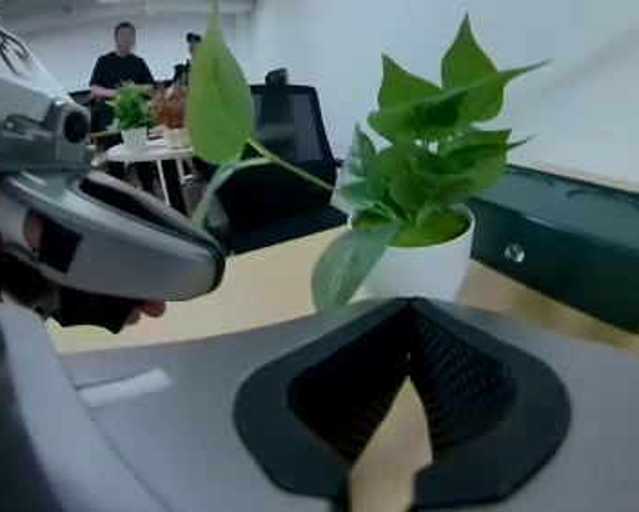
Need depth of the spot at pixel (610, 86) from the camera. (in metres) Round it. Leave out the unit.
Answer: 0.28
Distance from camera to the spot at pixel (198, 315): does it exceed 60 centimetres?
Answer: No.
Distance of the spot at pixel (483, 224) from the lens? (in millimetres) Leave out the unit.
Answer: 226
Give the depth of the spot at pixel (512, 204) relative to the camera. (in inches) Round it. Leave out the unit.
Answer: 8
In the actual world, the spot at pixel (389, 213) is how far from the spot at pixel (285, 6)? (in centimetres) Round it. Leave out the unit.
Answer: 269
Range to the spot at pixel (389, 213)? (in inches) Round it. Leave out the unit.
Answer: 7
